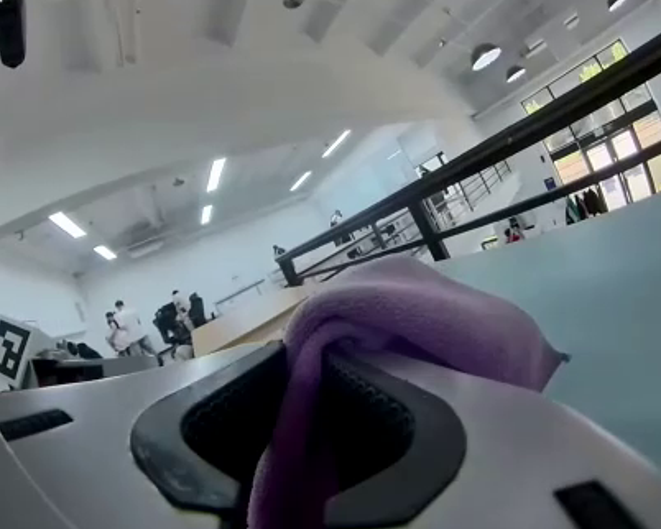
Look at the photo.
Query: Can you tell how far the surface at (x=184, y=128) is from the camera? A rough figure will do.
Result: 1.8 metres.
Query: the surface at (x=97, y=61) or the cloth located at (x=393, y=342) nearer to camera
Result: The cloth located at (x=393, y=342).
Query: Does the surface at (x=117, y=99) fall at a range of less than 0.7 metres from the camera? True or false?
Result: False.
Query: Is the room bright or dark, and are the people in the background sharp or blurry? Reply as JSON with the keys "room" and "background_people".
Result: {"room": "bright", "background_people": "blurry"}
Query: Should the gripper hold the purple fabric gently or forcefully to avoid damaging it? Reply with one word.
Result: Gently
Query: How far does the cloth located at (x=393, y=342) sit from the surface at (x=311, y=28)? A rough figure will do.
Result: 4.2 metres.
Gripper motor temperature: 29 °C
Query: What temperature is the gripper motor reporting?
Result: The gripper motor is reporting 29 °C.
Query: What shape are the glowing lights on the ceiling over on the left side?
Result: They are long, narrow rectangles.
